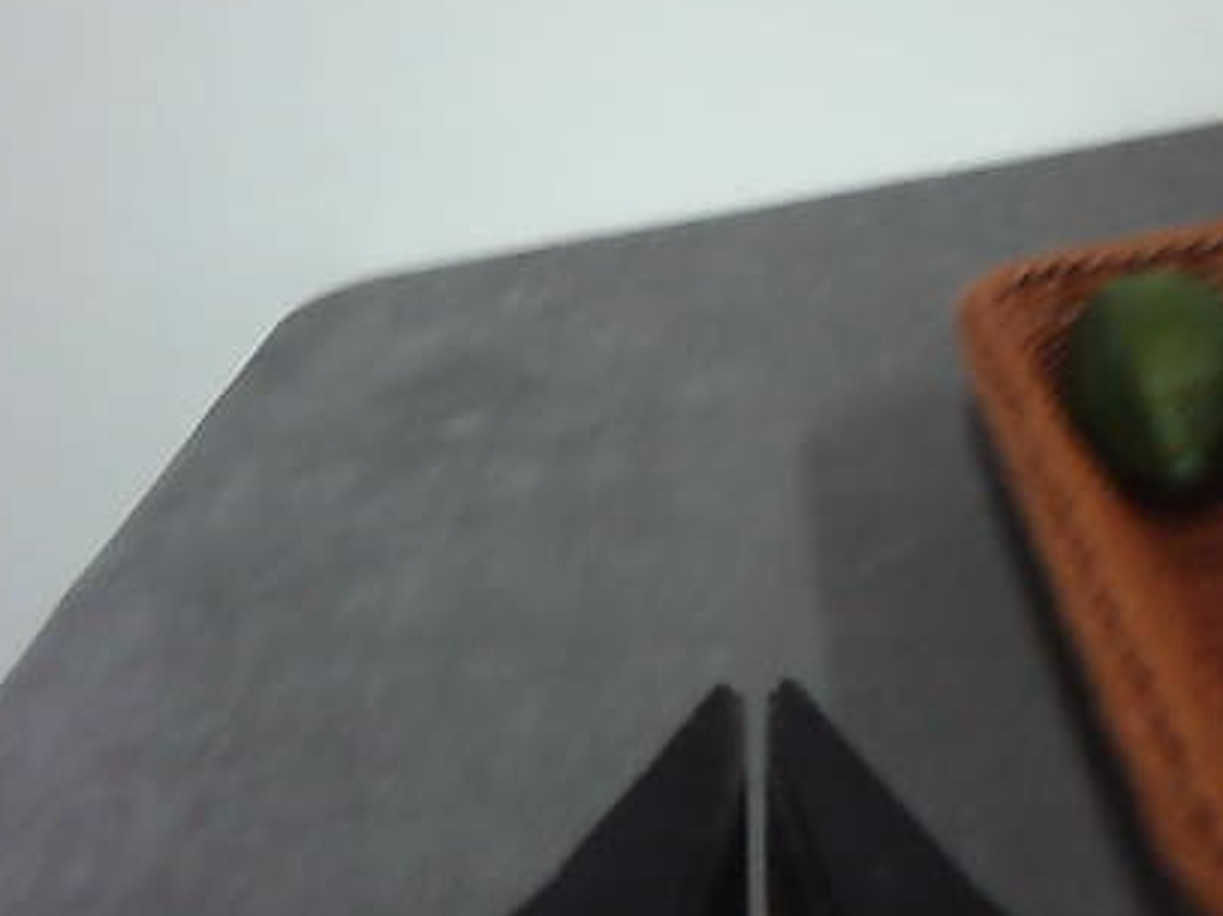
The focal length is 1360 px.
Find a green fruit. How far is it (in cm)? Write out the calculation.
Position in the image: (1161, 381)
Edge pixels: (1107, 285), (1222, 486)
Apparent span = sqrt((1222 - 1107)**2 + (486 - 285)**2) = 232 px
Physical span ~ 7.0 cm
Depth = focal length * physical span / apparent span = 1360 * 7.0 / 232 = 41.0 cm
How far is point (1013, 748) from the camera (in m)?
0.340
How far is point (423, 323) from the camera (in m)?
0.693
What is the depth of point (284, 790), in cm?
37.9
